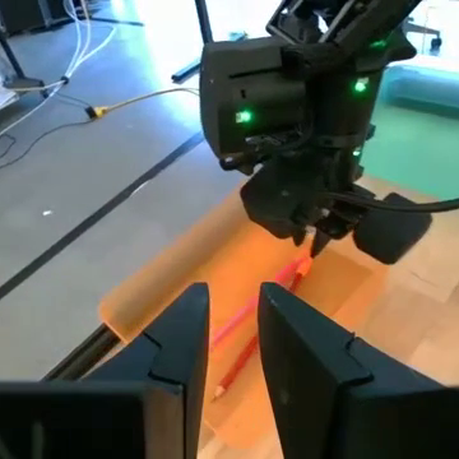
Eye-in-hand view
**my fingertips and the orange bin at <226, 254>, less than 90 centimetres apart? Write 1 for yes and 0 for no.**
1

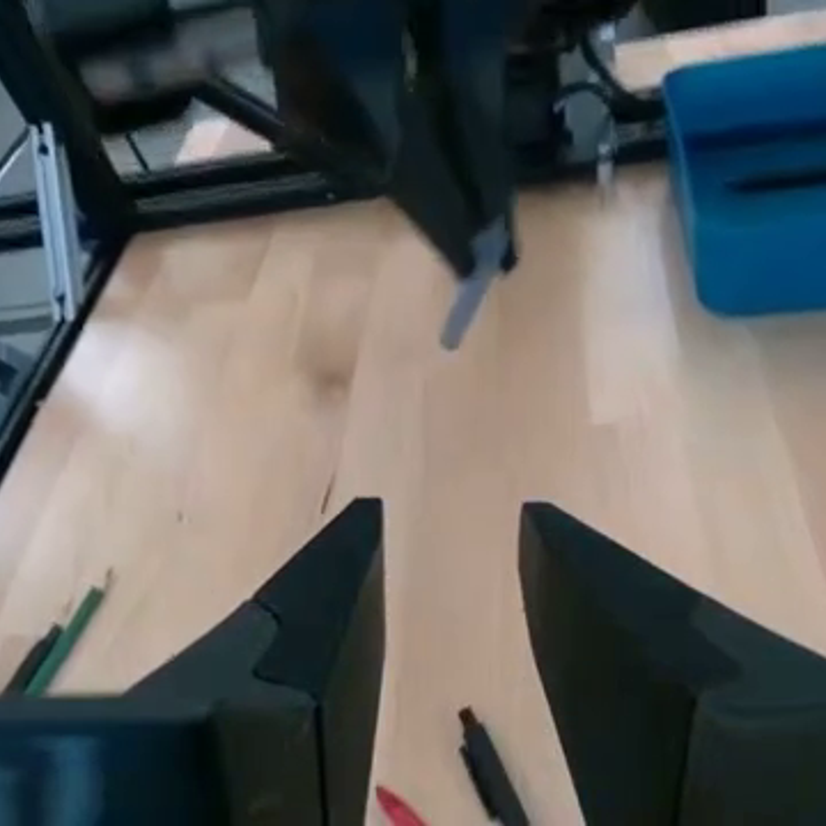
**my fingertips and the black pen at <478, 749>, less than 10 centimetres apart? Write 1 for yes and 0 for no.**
0

